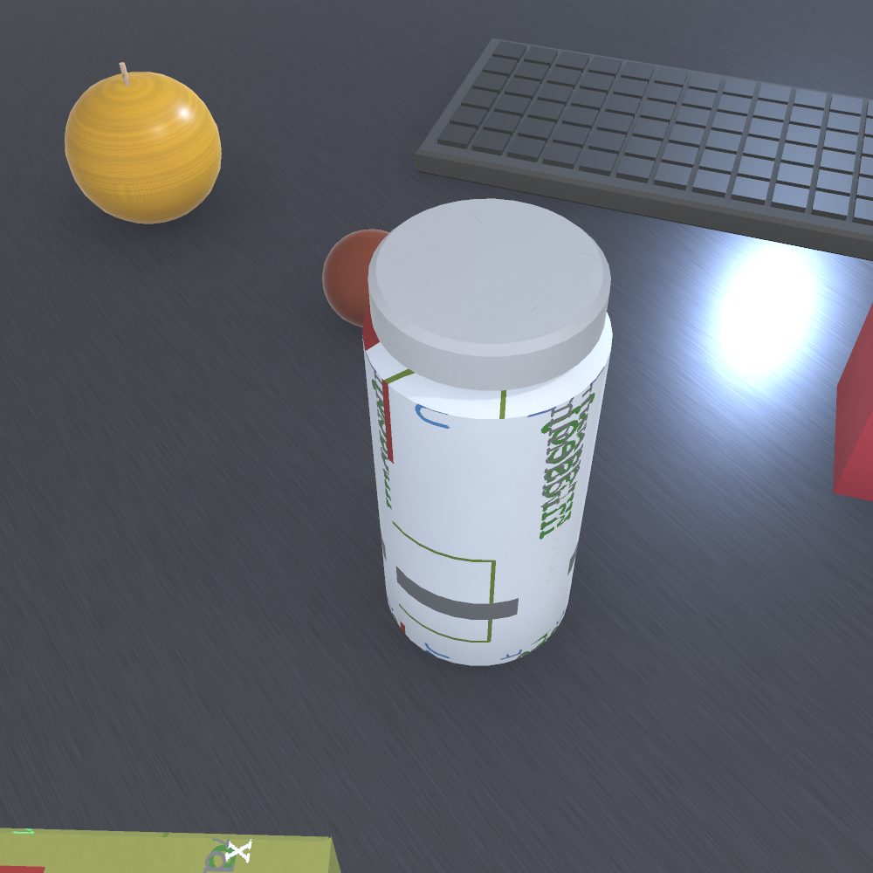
Estimate the distance between the camera and pixel (770,226). Roughly is fine.
Answer: Roughly 47 cm.
Which would the camera see as farther away: the jar at (484,419) or the keyboard at (663,145)?
Answer: The keyboard.
farther from camera: pixel (869,596) than pixel (638,161)? Write 1 for yes and 0 for no.
Answer: 0
Find the depth of pixel (484,443). Roughly is fine.
Answer: Roughly 24 cm.
